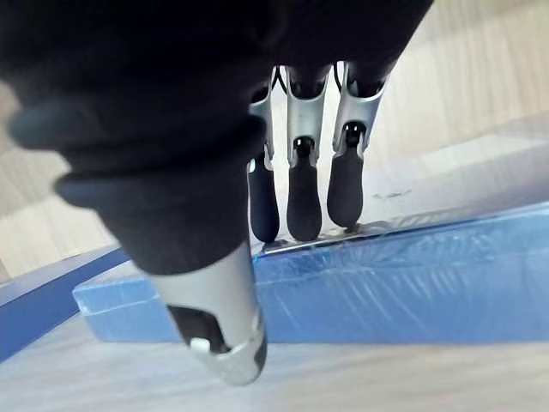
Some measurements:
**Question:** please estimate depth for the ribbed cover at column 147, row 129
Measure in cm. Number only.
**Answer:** 4.5

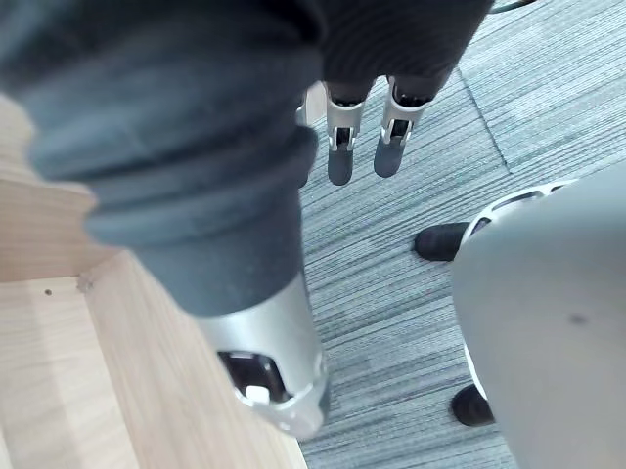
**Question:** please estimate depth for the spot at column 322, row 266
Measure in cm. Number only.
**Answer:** 62.0

